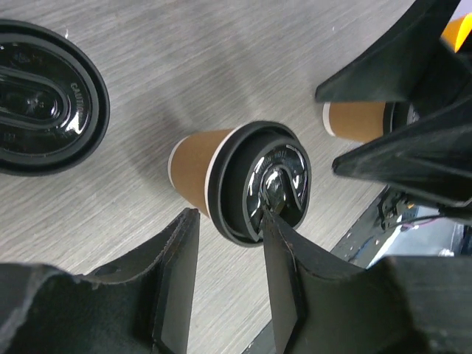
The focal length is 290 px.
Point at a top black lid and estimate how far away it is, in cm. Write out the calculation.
Position in the image: (54, 102)
Opposite edges: (54, 33), (54, 172)
Size in the image = 172 - 33 = 139 px
True size: about 8.2 cm
Distance from the camera = focal length * true size / size in the image = 290 * 8.2 / 139 = 17.1 cm
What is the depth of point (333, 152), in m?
0.406
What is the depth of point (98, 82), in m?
0.187
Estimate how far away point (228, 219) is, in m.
0.185
